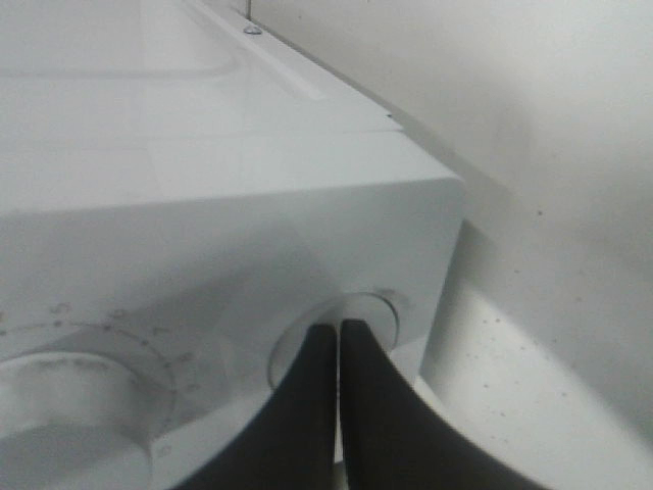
Query: Is pixel (x=551, y=71) farther from the camera than pixel (x=178, y=227)?
Result: Yes
Query: How far is pixel (x=648, y=31) from me, looking through this camera? A rough figure will do.
Result: I'd estimate 4 inches.
Query: Where along the depth axis is pixel (x=363, y=118), counting from the camera? A rough figure will do.
Result: The depth is 6 inches.
Query: Can you tell how far pixel (x=340, y=41) is from the camera? A rough figure will do.
Result: I'd estimate 9 inches.
Query: what is distance between pixel (x=551, y=71) and pixel (x=121, y=403)
A rough figure will do.
Result: Roughly 5 inches.
Query: Give me the depth of pixel (x=121, y=403). A rough figure will do.
Result: 4 inches, roughly.
Query: How much distance separates the camera from pixel (x=605, y=210)? A rough figure will do.
Result: Roughly 4 inches.
Query: How far do you reckon pixel (x=340, y=41) is from pixel (x=648, y=31)? A rough figure will do.
Result: Best guess: 5 inches.
